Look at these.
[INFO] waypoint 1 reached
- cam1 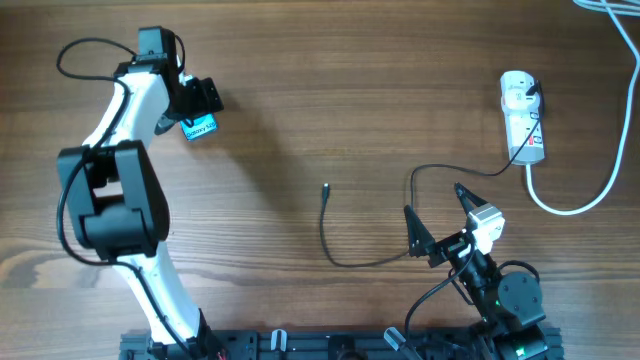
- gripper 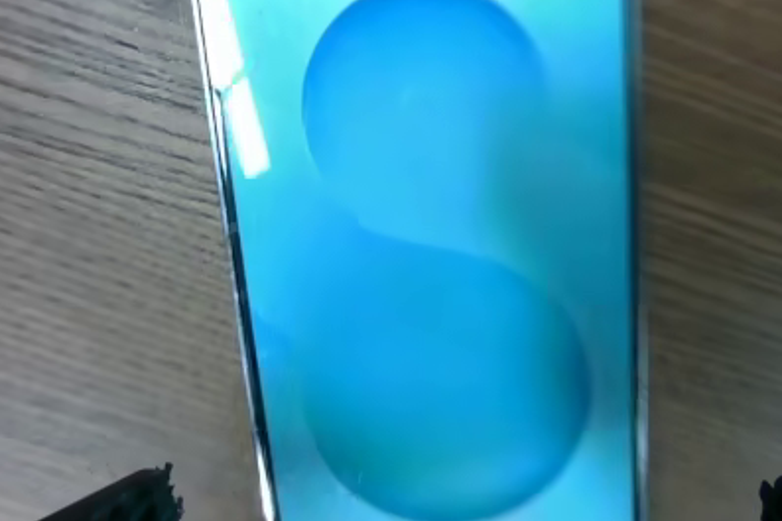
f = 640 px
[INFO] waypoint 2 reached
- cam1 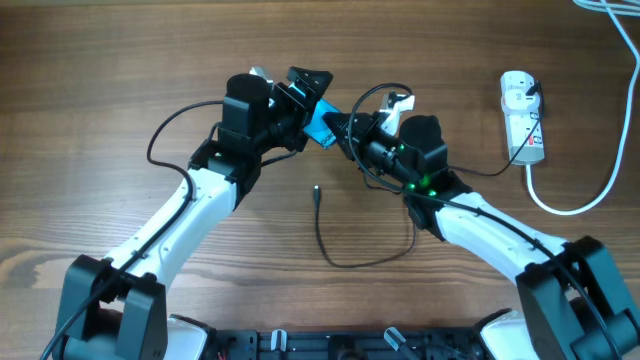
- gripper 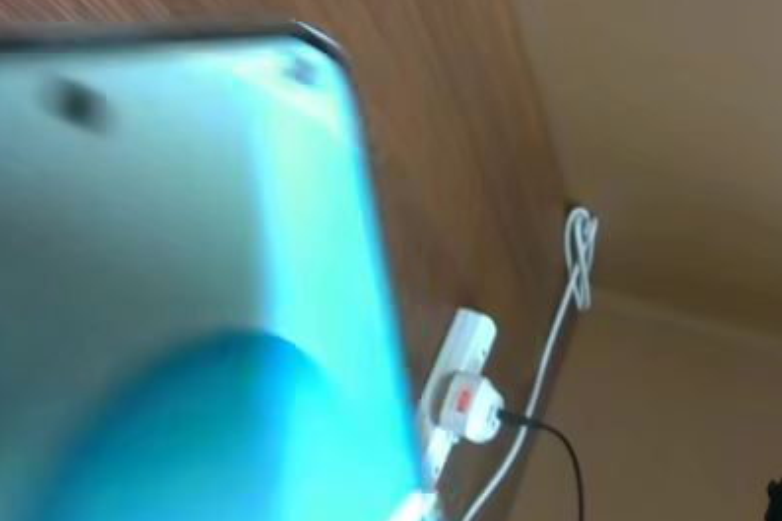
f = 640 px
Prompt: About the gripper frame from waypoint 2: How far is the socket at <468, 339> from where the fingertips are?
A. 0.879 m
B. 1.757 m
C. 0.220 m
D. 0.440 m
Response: D. 0.440 m

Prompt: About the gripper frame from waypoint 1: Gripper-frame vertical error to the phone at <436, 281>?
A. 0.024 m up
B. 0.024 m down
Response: A. 0.024 m up

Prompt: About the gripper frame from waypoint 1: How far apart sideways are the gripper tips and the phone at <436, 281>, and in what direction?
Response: 0.008 m to the left

